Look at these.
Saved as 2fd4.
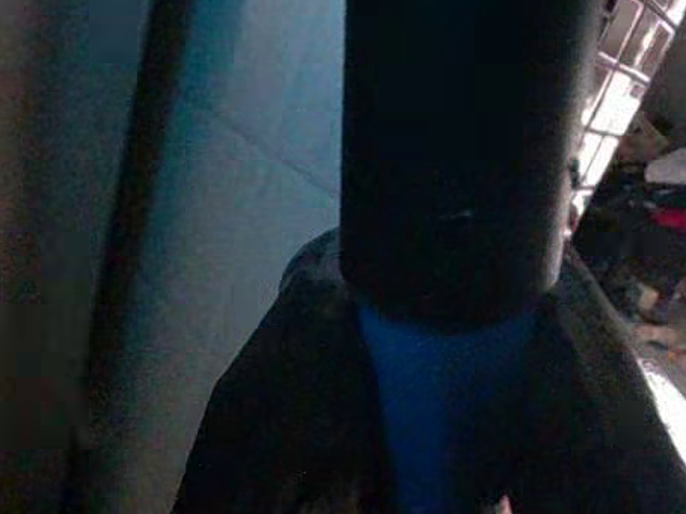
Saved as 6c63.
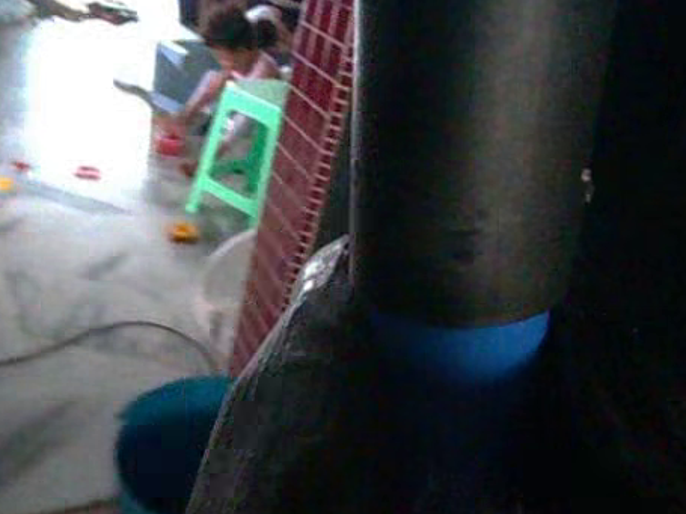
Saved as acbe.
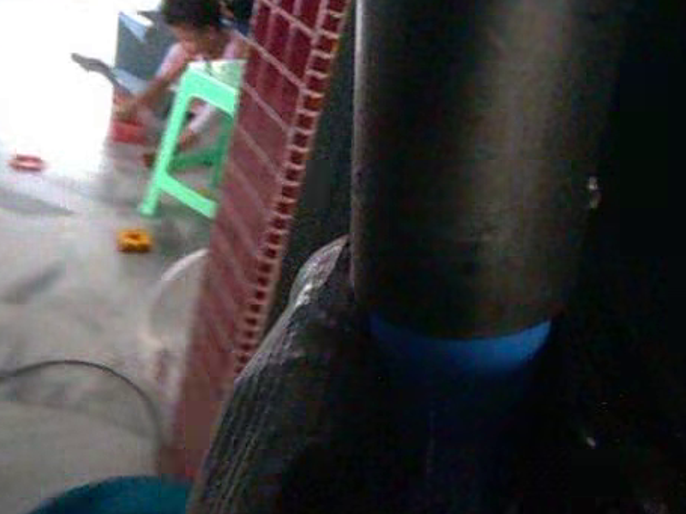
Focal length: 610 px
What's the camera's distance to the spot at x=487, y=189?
approximately 5.4 cm
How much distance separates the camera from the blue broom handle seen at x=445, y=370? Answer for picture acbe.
approximately 6.3 cm
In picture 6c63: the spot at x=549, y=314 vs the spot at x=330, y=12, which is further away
the spot at x=330, y=12
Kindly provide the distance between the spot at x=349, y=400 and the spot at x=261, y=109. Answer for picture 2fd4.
approximately 57.0 cm
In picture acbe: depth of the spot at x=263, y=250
approximately 63.9 cm
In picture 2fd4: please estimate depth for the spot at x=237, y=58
approximately 61.8 cm
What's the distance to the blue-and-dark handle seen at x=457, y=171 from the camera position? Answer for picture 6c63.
approximately 5.5 cm
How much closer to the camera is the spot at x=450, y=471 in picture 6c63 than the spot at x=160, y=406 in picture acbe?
100.2 cm
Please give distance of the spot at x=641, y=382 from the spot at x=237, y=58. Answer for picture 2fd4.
approximately 61.3 cm
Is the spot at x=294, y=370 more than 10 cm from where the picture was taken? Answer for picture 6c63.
no
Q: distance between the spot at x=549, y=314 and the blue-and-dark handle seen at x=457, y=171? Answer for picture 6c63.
approximately 2.2 cm
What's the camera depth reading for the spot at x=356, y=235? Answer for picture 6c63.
approximately 6.6 cm
